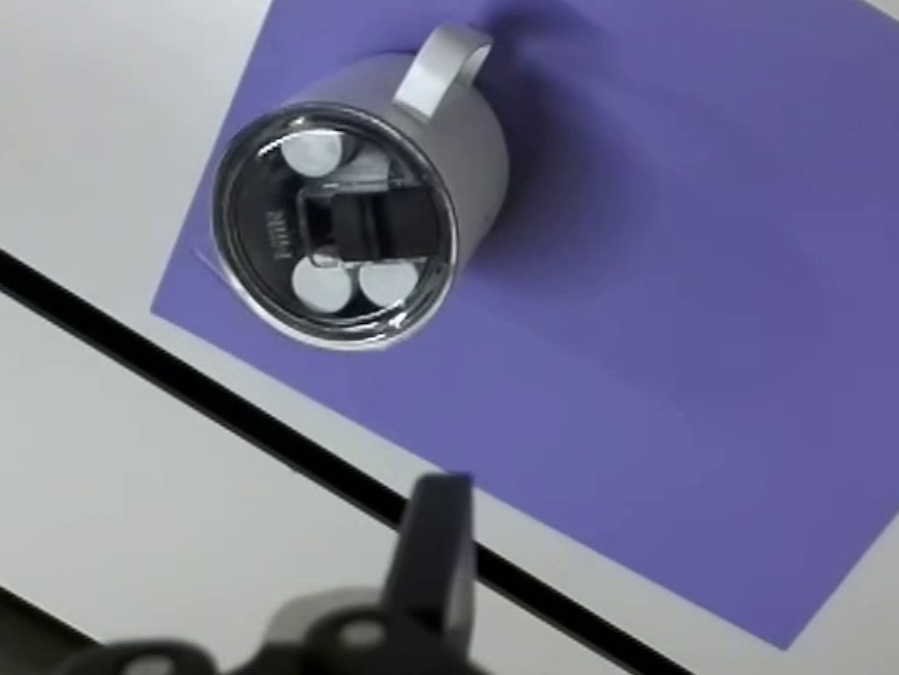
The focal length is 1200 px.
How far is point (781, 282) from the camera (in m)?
0.49
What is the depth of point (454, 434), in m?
0.54
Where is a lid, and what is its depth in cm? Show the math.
Location: (333, 215)
Endpoints: (334, 105), (334, 346)
Size in the image = 346 - 105 = 241 px
Physical size: about 8.6 cm
Depth = focal length * physical size / size in the image = 1200 * 8.6 / 241 = 42.8 cm
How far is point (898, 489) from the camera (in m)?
0.52
